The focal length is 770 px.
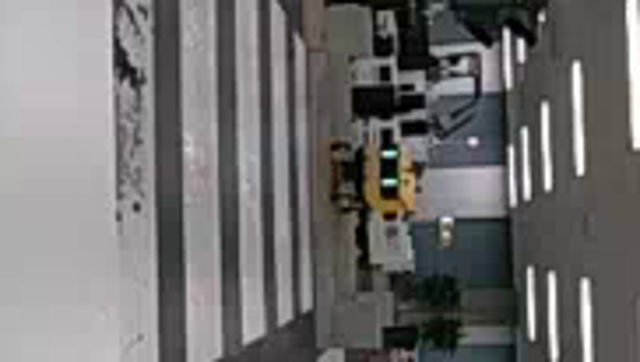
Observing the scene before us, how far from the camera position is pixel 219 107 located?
12.253ft

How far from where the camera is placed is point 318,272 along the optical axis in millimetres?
6563

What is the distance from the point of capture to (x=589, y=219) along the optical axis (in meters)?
8.14

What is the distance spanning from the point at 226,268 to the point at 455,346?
7.20m

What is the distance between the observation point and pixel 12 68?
1.568 ft

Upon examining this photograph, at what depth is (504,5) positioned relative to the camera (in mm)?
6452

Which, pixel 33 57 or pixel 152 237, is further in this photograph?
pixel 152 237

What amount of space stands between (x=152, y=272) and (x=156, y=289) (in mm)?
71

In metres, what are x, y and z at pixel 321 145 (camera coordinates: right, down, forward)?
(-0.001, -0.313, 6.989)

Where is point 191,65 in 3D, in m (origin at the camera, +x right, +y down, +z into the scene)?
(-0.566, -0.504, 3.333)

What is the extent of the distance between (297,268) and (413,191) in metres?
2.02

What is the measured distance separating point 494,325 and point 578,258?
192.9 cm

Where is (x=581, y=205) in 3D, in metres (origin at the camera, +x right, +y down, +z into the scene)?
(2.772, 0.272, 8.325)

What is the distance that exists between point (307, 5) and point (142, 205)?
4138mm

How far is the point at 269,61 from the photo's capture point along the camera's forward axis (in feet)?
16.13

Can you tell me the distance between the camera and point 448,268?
10313 millimetres

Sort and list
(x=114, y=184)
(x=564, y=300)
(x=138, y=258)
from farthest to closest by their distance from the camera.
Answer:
(x=564, y=300)
(x=138, y=258)
(x=114, y=184)

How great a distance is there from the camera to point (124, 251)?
2493mm

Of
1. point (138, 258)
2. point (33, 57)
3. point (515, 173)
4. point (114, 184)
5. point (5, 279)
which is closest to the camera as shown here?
point (5, 279)

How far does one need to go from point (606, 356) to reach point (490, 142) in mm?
3547

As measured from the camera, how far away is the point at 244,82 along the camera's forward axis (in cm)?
424.8

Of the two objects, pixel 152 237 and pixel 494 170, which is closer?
pixel 152 237

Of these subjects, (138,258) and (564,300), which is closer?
(138,258)
